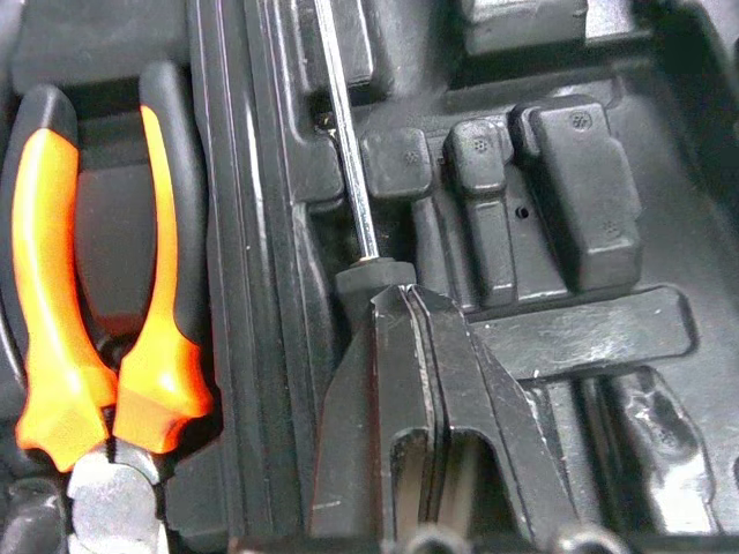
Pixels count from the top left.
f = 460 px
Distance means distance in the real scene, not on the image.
As the crow flies, the spot at (282, 21) to the spot at (584, 170) is 85 mm.
In this image, the depth of the spot at (728, 57) is roughly 107 mm.
In the comparison between the spot at (626, 463) and the spot at (282, 21), the closer to the camera is the spot at (626, 463).
Along the camera's viewing axis, the spot at (584, 170) is 104 mm out.
